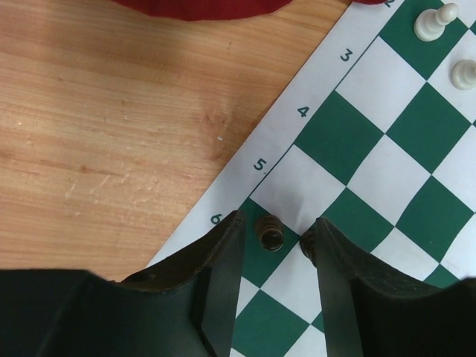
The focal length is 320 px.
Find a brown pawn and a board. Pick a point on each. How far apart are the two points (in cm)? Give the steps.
Brown pawn: at (268, 226), depth ~ 16.4 cm
Board: at (380, 150), depth ~ 17.7 cm
Offset across the image ~ 7.3 cm
Depth offset = 17.7 - 16.4 = 1.3 cm
Total distance = sqrt(offset across the image**2 + depth offset**2) = sqrt(7.3**2 + 1.3**2) = 7.4 cm
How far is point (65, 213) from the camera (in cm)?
16.3
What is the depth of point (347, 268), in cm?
8.4
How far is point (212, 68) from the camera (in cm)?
16.3
